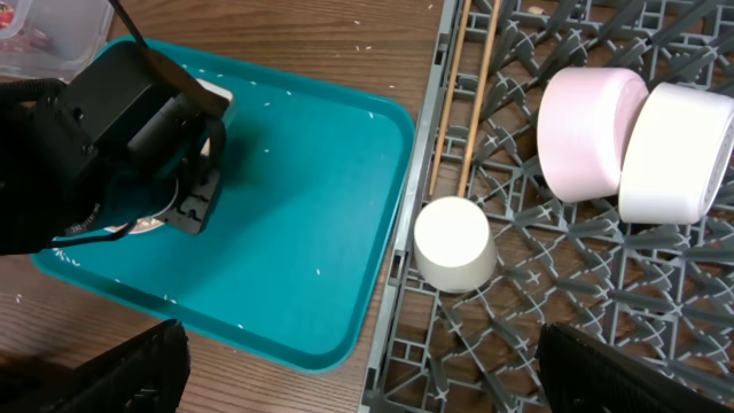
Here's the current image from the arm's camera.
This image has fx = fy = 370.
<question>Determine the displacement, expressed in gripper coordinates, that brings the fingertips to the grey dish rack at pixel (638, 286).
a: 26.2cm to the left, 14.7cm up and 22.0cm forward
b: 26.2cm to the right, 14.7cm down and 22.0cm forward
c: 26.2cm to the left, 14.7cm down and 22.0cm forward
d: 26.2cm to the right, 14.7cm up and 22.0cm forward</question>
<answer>b</answer>
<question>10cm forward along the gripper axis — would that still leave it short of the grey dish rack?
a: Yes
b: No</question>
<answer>a</answer>
